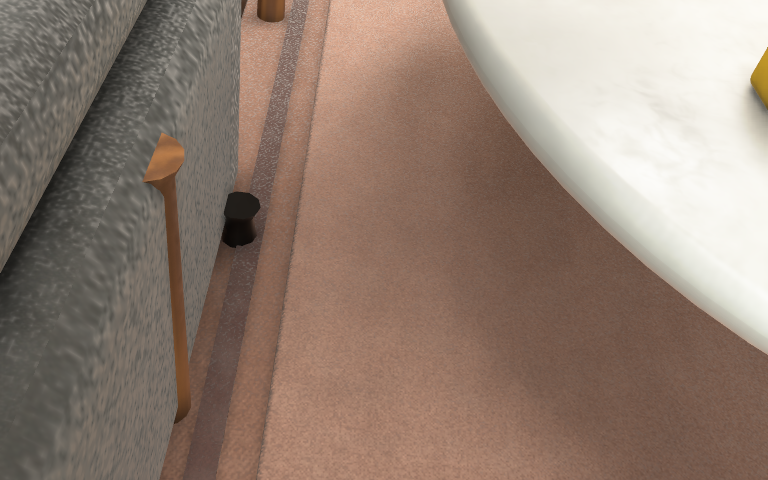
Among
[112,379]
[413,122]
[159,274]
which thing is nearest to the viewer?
[112,379]

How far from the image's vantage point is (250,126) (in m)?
1.295

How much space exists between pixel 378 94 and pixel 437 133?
151 mm

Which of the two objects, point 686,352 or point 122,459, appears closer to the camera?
point 122,459

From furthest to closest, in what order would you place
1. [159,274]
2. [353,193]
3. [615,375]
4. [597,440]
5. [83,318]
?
1. [353,193]
2. [615,375]
3. [597,440]
4. [159,274]
5. [83,318]

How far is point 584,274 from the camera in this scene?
114.3 centimetres

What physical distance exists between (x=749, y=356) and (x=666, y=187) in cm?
58.8

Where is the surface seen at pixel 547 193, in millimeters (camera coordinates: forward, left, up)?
(1274, -285, 81)

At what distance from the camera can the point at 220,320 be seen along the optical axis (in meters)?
0.977

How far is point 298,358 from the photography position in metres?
0.947

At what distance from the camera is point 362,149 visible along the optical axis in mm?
1281

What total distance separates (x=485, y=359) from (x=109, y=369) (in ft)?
1.917

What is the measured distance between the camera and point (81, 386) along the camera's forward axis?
1.541 feet

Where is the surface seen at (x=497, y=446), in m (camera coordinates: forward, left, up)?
(0.900, -0.140, -0.254)

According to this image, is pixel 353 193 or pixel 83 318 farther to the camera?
pixel 353 193

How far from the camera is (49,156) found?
0.489 m

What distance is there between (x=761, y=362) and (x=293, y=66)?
38.33 inches

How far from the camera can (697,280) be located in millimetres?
566

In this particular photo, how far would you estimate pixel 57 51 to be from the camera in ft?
1.649

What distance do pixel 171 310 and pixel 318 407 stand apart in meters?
0.255

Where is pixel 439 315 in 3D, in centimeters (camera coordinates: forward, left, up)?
(103.6, -7.9, -10.7)

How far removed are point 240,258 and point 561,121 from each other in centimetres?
56.0

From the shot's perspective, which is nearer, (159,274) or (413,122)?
(159,274)
